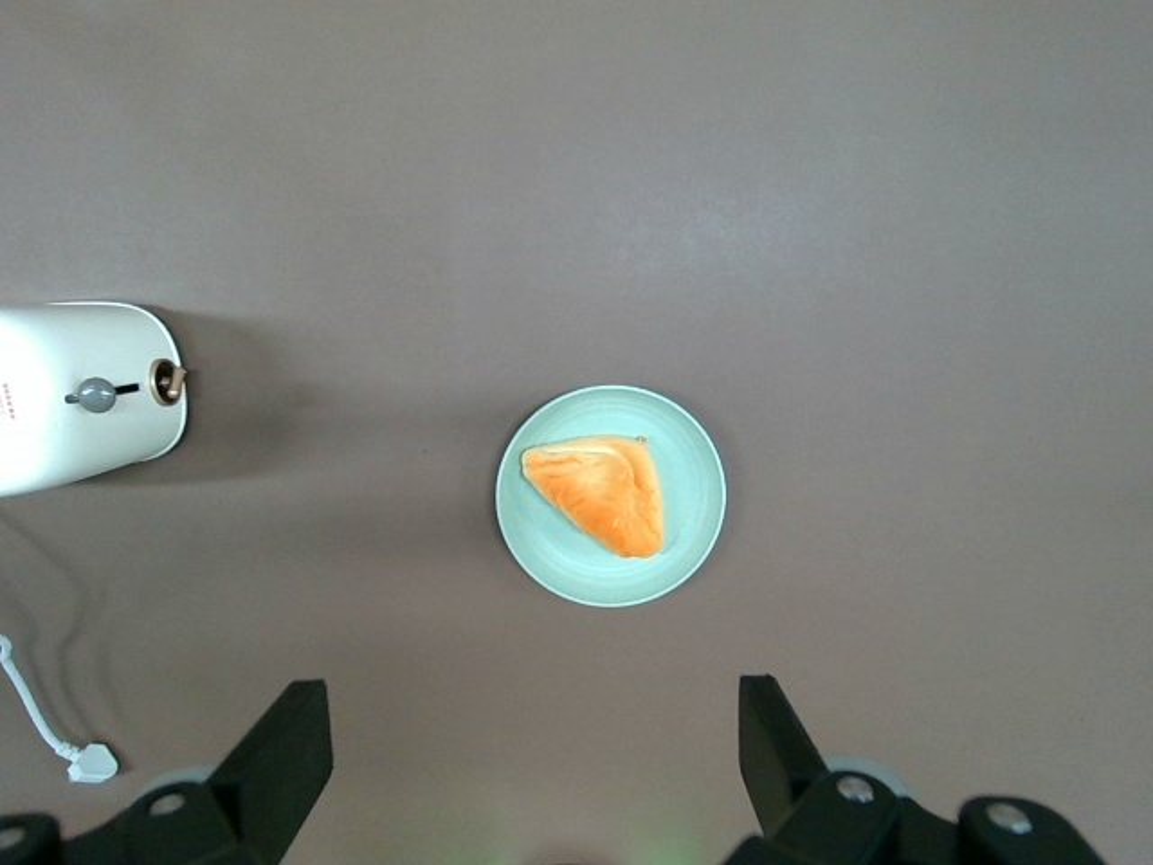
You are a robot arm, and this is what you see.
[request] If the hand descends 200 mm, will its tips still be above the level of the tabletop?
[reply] yes
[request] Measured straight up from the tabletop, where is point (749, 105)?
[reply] Its height is 0 mm.
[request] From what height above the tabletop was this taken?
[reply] The camera is at 607 mm.
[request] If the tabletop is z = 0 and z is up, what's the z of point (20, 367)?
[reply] Its height is 160 mm.
